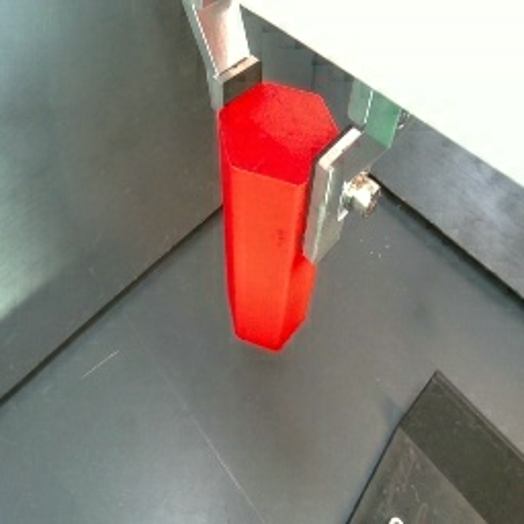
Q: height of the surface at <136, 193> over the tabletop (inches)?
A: The surface at <136, 193> is 1.7 inches above the tabletop.
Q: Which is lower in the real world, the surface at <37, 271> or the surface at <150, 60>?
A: The one that's lower is the surface at <37, 271>.
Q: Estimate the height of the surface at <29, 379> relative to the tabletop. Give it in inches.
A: Relative to the tabletop, the height of the surface at <29, 379> is 0.0 inches.
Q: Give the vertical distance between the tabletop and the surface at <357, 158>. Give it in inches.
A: The surface at <357, 158> is 6.7 inches above the tabletop.
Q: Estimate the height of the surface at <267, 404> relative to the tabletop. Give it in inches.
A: Measured up from the tabletop, the surface at <267, 404> is at 0.0 inches.
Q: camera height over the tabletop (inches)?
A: The lens's height over the tabletop is 9.5 inches.
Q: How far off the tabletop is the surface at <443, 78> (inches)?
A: The surface at <443, 78> is 8.0 inches above the tabletop.
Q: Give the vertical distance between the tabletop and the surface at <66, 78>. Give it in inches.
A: Measured up from the tabletop, the surface at <66, 78> is at 4.0 inches.
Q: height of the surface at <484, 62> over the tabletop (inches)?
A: Measured up from the tabletop, the surface at <484, 62> is at 8.2 inches.
